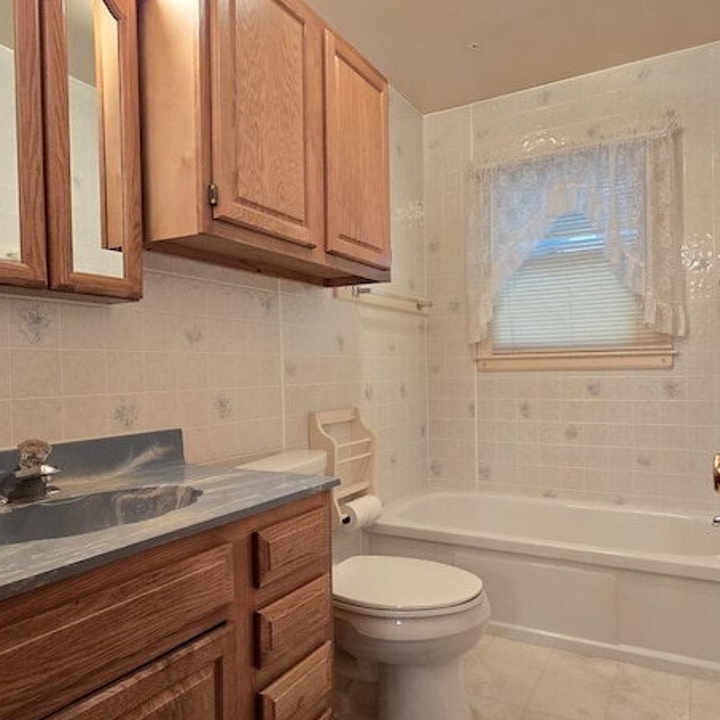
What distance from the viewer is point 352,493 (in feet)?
7.36

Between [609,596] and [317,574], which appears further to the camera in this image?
[609,596]

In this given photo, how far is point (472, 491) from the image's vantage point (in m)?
2.99

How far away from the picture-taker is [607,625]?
2106mm

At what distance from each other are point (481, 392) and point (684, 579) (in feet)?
4.25

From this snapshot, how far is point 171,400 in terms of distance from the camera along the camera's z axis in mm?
1609

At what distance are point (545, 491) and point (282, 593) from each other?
75.6 inches

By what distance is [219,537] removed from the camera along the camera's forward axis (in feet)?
3.55

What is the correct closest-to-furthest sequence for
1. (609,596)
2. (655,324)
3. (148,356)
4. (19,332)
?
(19,332)
(148,356)
(609,596)
(655,324)

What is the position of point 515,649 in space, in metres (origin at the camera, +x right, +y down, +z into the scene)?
(0.61, 1.14, 2.20)

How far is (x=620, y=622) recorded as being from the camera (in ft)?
6.84

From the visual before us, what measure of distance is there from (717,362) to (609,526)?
2.85 ft

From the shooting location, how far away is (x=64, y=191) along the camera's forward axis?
48.9 inches

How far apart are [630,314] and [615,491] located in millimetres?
827

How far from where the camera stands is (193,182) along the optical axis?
136 centimetres

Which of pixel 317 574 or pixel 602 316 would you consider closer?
pixel 317 574

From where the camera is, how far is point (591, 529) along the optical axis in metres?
2.64

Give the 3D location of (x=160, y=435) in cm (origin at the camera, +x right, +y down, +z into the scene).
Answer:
(-53, 20, 156)

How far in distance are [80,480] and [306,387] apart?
0.93 metres

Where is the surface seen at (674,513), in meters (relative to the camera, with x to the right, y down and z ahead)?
(1.39, 0.68, 2.47)

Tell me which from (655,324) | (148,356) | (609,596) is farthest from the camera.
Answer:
(655,324)

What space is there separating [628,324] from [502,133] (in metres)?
1.15

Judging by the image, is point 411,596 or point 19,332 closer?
point 19,332
